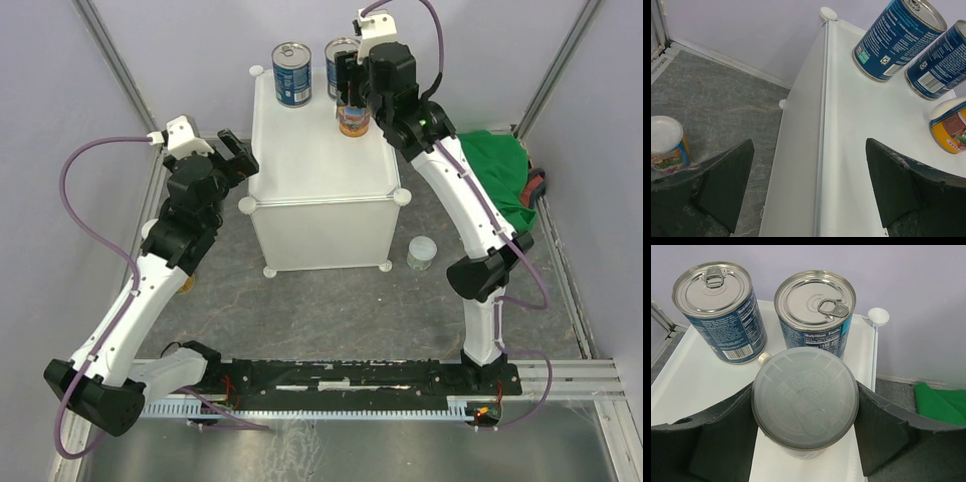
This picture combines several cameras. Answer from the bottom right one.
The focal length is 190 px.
**Question:** Is the camera more than 0.06 m away from the grey-white lid near 804,398?
[a] Yes [b] No
**Answer:** a

**Question:** Is the camera more than 0.4 m away from the spot at 732,291?
[a] No [b] Yes
**Answer:** a

**Question:** Is the camera more than 0.08 m away from the spot at 958,460?
[a] No [b] Yes
**Answer:** a

**Question:** Is the camera more than 1.1 m away from the spot at 954,423?
[a] No [b] Yes
**Answer:** a

**Question:** Is the camera more than 0.2 m away from the spot at 875,401?
[a] Yes [b] No
**Answer:** b

**Question:** Is the camera more than 0.04 m away from the spot at 921,461?
[a] Yes [b] No
**Answer:** a

**Question:** Say which is nearer to the lens: the spot at 843,287 or the spot at 862,344.
[a] the spot at 843,287 [b] the spot at 862,344
**Answer:** a

